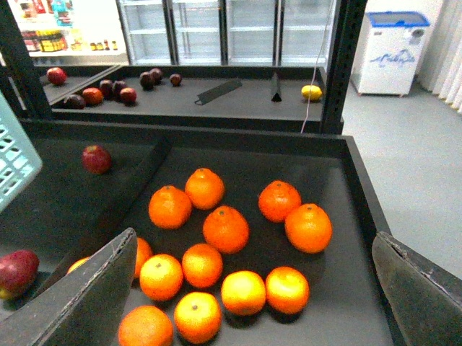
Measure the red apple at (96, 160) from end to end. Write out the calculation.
True size: about 9.4 cm
Endpoints: (96, 145), (96, 174)
Apparent size = 174 - 145 = 29 px
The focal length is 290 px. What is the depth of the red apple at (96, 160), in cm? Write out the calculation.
Depth = focal length * true size / apparent size = 290 * 9.4 / 29 = 94.0 cm
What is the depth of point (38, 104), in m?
1.137
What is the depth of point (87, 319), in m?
0.071
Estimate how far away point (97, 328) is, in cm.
7.6
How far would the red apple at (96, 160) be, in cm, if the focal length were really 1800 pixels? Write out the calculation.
Depth = focal length * true size / apparent size = 1800 * 9.4 / 29 = 583.4 cm
